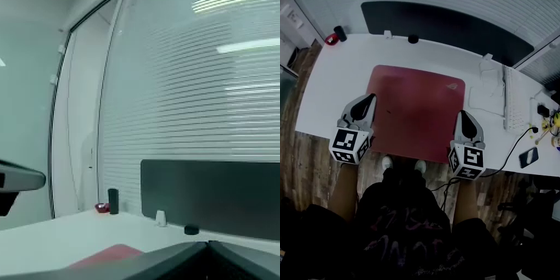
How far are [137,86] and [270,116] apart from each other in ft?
2.000

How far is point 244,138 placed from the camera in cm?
44.5

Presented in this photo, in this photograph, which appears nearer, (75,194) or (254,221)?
(254,221)

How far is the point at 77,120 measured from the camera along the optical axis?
2.271 meters

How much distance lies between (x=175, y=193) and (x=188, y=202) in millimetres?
60

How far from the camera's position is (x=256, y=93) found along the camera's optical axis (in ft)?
1.415

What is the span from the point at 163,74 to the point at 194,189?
19.79 inches

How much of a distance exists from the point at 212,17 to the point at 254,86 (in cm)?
37.6

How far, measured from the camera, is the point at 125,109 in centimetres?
86.7

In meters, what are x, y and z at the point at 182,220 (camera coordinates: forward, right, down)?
(0.540, 0.136, 0.284)

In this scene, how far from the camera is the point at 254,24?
0.456 metres

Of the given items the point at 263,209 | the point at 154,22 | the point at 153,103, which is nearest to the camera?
the point at 263,209

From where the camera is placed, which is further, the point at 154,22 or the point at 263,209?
the point at 154,22

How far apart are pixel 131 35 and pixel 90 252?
103.3 centimetres

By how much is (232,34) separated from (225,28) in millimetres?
43

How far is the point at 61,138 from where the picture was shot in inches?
83.18

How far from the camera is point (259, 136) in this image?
0.411 meters

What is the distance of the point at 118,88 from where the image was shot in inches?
36.92

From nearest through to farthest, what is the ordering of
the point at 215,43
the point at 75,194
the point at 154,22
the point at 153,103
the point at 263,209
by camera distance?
the point at 263,209
the point at 215,43
the point at 153,103
the point at 154,22
the point at 75,194

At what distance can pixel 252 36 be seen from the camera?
0.459m

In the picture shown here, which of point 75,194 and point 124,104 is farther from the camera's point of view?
point 75,194

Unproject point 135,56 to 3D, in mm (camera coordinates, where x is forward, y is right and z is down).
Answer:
(876, -43, -431)

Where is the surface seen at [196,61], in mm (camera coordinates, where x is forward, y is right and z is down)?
(610, 197, -311)
